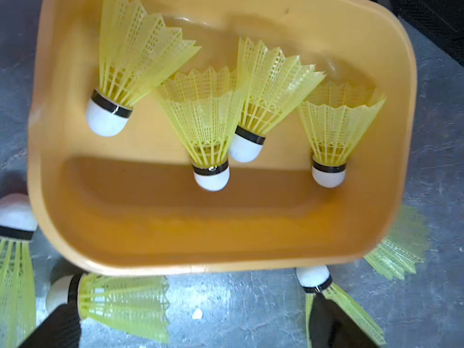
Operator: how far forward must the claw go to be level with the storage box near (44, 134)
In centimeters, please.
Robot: 7.0cm.
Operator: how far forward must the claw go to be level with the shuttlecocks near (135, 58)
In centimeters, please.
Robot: 11.2cm.
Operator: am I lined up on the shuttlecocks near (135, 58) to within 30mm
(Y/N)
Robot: N.
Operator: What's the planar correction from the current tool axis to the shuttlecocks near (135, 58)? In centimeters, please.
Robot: 3.3cm to the left, then 4.8cm up.
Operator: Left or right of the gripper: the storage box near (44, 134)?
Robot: Left.
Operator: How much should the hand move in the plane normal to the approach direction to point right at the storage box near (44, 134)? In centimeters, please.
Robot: 7.1cm to the left, then 2.4cm up.
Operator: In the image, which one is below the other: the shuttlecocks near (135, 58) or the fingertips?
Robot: The fingertips.
